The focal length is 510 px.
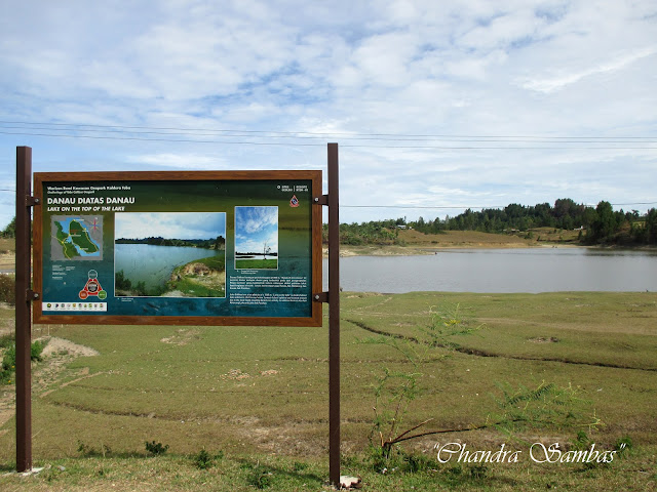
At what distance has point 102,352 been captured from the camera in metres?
12.5

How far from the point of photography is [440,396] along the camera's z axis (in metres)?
8.24

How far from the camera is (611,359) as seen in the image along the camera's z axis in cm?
1048

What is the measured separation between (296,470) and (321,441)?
1.84 meters

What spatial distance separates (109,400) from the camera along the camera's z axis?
8484 mm

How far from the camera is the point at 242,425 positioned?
7.13 metres

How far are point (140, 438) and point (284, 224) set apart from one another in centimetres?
402

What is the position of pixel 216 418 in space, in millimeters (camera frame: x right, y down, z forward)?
(-1639, 2522, 7449)

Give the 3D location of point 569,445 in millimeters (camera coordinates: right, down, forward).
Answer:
(2832, 2349, 6012)

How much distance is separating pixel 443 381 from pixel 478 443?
296cm

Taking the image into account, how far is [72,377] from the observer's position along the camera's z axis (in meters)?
10.2

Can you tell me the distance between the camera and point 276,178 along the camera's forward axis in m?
4.41

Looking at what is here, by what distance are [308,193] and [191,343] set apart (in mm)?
9917

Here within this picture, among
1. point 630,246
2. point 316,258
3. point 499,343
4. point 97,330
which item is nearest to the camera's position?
point 316,258

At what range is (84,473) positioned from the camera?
445 cm

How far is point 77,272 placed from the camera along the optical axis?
466 centimetres

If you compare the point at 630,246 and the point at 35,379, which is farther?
the point at 630,246

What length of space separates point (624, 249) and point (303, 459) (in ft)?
276

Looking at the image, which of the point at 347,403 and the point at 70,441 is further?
the point at 347,403

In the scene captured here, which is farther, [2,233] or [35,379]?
[2,233]

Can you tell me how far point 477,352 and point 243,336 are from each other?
622 centimetres

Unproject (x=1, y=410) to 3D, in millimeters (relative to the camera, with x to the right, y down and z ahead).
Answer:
(-5219, 2630, 8156)

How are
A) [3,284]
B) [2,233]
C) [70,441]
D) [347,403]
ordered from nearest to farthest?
[70,441], [347,403], [3,284], [2,233]
